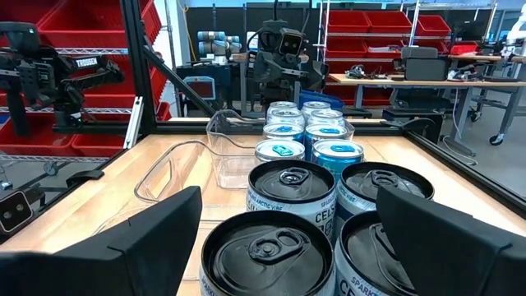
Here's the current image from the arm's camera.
Operator: Estimate the sideways and vertical offset of the dark-topped can at (267, 255) from the gripper's line of sight.
Robot: left 0.9 cm and down 2.9 cm
Operator: How far are the pincers' tips from the blue-tabbed soda can at (276, 131)?
Robot: ~23.6 cm
Operator: You're trying to reach the blue-topped can at (337, 153). Move left or right?
Robot: right
Operator: Along the line the hand is pointing, how far ahead of the fingertips does the blue-topped can at (337, 153) lie?
Robot: ~15.6 cm
Operator: Give me the depth of the dark-topped can at (267, 255).
Robot: ~11.7 cm
